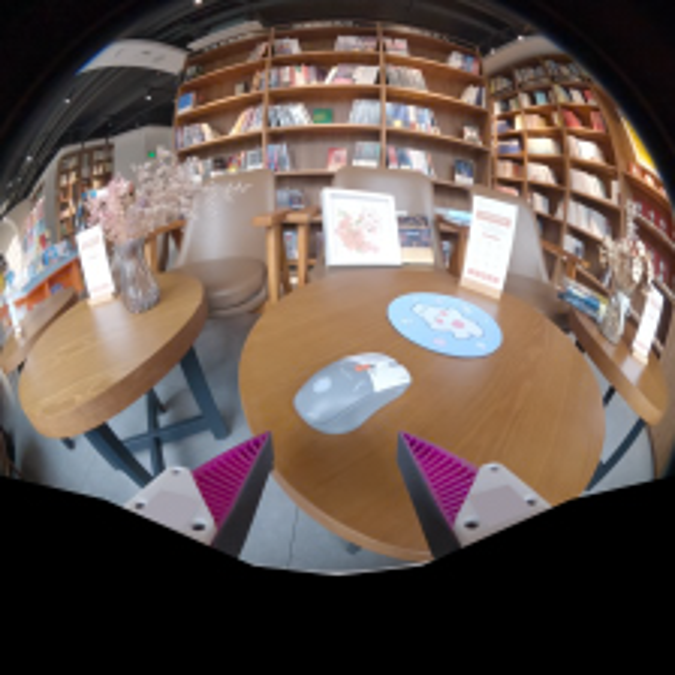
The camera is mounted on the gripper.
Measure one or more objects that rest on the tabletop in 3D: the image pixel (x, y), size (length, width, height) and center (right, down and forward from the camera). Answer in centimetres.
1. gray computer mouse: [348, 390]; [11.7, 5.6, 3.6]; [1.8, 5.3, 26.1] cm

